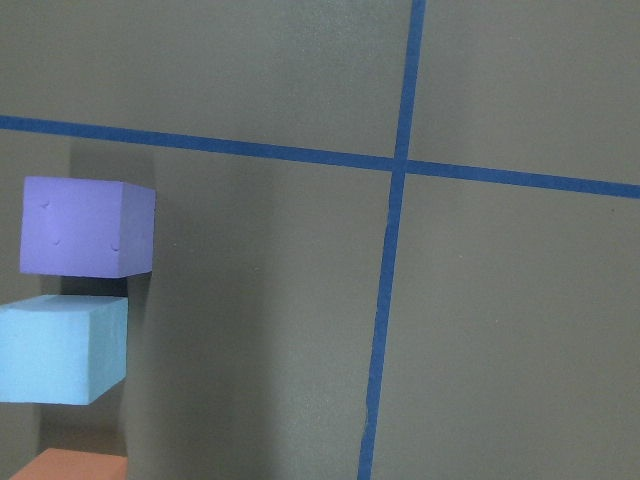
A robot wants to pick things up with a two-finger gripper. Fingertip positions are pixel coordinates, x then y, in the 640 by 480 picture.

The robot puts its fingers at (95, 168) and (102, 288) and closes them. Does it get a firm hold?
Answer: Yes

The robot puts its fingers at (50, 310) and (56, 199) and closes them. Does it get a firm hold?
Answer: No

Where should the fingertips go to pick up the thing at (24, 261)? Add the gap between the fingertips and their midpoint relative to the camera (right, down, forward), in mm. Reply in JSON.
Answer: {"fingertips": [[89, 287], [95, 166]], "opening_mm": 83, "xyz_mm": [-156, -7, 317]}

